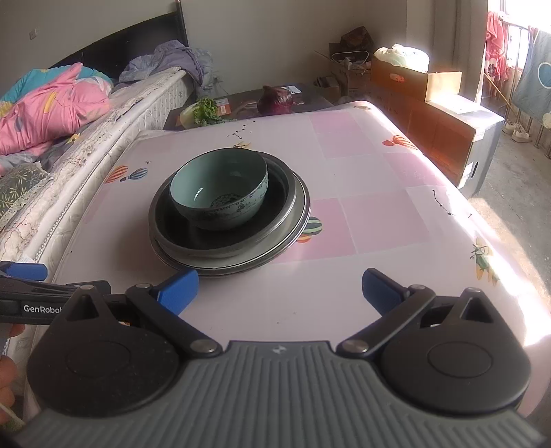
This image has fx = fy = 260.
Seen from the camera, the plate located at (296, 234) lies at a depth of 256 mm.
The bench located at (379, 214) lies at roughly 313 mm from the camera.
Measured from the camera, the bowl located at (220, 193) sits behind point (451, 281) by 101 mm.
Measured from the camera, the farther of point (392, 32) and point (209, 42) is point (209, 42).
